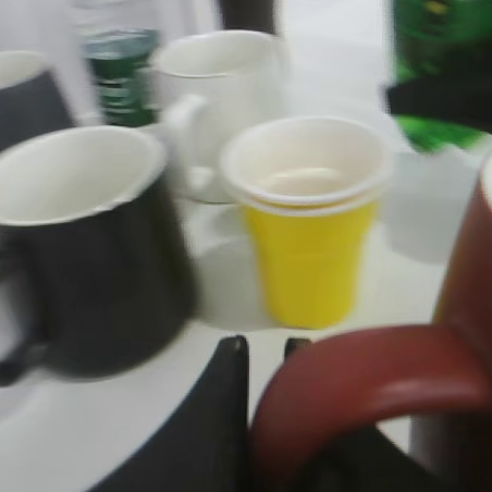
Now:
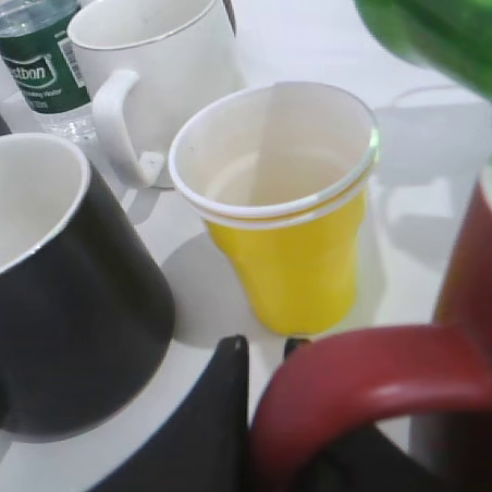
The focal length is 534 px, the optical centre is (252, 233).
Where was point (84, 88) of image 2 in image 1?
[150, 110]
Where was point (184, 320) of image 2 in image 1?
[203, 305]
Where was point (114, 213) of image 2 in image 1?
[170, 200]
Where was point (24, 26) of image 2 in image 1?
[112, 53]
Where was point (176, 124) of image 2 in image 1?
[226, 147]
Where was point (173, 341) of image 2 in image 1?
[191, 320]
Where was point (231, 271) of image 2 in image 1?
[253, 273]
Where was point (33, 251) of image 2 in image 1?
[107, 209]
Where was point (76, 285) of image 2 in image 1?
[131, 243]
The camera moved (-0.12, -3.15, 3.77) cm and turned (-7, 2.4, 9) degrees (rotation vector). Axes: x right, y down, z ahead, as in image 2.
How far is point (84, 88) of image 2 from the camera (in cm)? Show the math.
In image 1: (150, 110)
Lens distortion: small
With the camera's turn undone = (150, 110) rotated by (7, -2.4, -9) degrees = (99, 58)
Parallax in y = 58 - 88 = -30 px
Pixels from centre = 58 - 233 = -175 px
Depth = (focal length · move down - pixels from centre · move ahead) / parallax = (534 · (-3.15) - (-175) · 3.77) / (-30) = (-1682.1 - (-659.75)) / (-30) = -1022.35 / (-30) = 34.1 cm
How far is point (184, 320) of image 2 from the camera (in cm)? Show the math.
In image 1: (203, 305)
Lens distortion: small
With the camera's turn undone = (203, 305) rotated by (7, -2.4, -9) degrees = (188, 248)
Parallax in y = 248 - 320 = -72 px
Pixels from centre = 248 - 233 = 15 px
Depth = (focal length · move down - pixels from centre · move ahead) / parallax = (534 · (-3.15) - 15 · 3.77) / (-72) = (-1682.1 - 56.55) / (-72) = -1738.65 / (-72) = 24.1 cm
